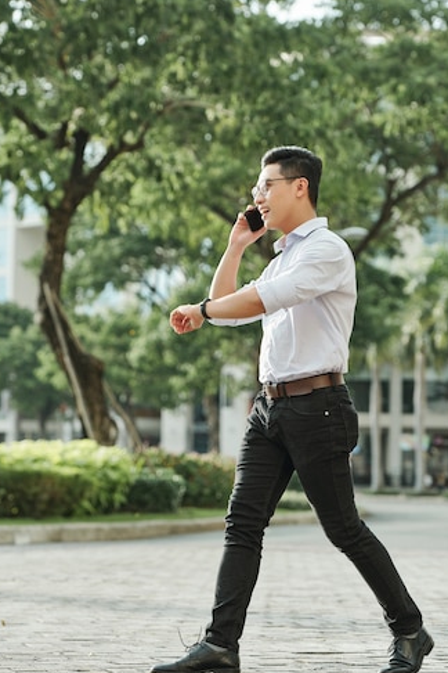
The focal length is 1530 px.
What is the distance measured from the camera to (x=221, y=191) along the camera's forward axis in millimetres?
28647

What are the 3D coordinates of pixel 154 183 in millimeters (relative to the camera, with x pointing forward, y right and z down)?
(26740, -1218, -2665)

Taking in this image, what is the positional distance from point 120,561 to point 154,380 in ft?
126

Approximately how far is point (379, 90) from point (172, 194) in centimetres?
397

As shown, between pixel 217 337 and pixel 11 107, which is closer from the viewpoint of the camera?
pixel 11 107

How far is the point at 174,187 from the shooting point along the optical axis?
2535cm

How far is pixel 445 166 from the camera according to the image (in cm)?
2966

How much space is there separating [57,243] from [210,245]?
1619cm

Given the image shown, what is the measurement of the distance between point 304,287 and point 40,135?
16.9 metres

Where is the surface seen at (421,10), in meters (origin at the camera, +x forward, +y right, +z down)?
(27.54, 3.54, -5.85)

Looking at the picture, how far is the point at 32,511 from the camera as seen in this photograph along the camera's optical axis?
19.8 metres

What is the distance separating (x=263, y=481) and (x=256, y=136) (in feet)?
50.8

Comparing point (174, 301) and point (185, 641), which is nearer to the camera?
point (185, 641)

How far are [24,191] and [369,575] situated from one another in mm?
15515

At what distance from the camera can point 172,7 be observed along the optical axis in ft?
63.3

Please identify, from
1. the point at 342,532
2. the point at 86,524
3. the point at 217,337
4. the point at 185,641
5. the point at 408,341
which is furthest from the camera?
the point at 408,341

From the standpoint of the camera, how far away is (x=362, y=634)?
7.55 metres

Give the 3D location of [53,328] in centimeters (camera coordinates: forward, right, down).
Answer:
(2286, -254, -11)

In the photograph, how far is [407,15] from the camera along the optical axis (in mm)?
27274

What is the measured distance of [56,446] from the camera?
21.8 metres

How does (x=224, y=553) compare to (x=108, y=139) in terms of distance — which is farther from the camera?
(x=108, y=139)

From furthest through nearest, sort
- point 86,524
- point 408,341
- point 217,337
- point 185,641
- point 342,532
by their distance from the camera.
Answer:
point 408,341 → point 217,337 → point 86,524 → point 185,641 → point 342,532

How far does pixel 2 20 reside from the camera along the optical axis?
1835 centimetres
